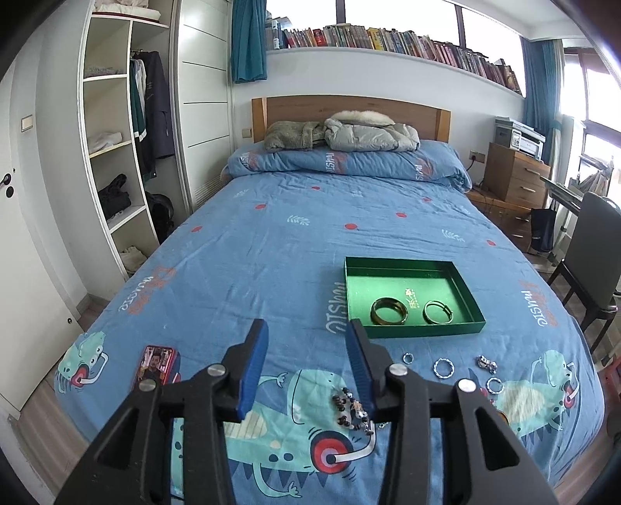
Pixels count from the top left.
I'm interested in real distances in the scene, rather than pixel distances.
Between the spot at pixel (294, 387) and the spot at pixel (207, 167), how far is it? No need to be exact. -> Somewhere around 1.62 meters.
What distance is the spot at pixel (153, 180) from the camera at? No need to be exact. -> 1.30 meters or so.
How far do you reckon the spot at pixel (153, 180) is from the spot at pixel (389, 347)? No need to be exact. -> Straight line: 1.65 meters.
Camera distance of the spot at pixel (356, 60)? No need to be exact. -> Approximately 1.30 meters.
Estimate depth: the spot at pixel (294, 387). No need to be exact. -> I'd say 0.34 meters.
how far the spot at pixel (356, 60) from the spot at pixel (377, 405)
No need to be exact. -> It's about 2.02 meters.
